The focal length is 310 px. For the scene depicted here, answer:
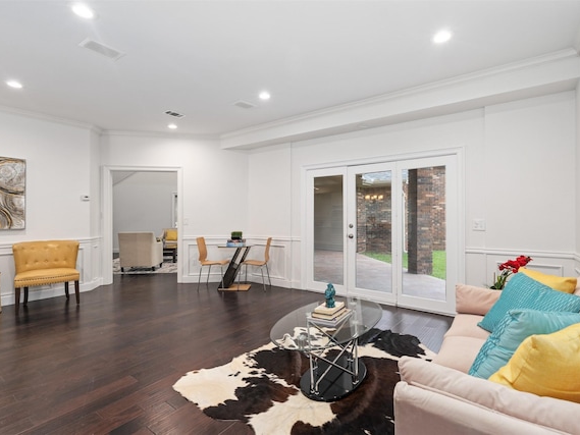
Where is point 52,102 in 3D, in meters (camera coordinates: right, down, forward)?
(-3.37, -1.63, 4.30)

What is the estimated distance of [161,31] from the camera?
2686 millimetres

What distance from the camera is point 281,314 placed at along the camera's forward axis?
161 inches

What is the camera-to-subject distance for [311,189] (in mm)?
5478

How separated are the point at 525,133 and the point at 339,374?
340cm

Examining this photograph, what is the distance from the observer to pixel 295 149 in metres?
5.63

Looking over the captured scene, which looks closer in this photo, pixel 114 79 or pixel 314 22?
pixel 314 22

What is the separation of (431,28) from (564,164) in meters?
2.16

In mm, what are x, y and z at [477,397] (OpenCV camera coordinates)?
(583, 562, 976)

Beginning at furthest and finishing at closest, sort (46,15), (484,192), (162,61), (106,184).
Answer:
1. (106,184)
2. (484,192)
3. (162,61)
4. (46,15)

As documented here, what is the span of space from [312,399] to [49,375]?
216 cm

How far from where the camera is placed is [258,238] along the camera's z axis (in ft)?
20.1

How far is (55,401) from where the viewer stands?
214 centimetres

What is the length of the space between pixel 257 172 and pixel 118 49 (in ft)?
11.3

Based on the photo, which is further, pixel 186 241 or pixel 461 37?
pixel 186 241

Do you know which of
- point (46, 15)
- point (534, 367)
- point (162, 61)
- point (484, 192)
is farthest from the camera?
point (484, 192)

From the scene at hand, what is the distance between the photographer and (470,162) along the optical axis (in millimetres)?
3998

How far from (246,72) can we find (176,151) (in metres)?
3.13

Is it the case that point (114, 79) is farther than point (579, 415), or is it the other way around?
point (114, 79)

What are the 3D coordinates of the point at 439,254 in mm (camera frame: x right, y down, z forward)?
(2021, 496, 4222)

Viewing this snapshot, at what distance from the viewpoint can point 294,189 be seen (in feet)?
18.5

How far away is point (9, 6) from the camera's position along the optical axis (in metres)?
2.35

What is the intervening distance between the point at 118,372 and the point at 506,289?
3.07 metres
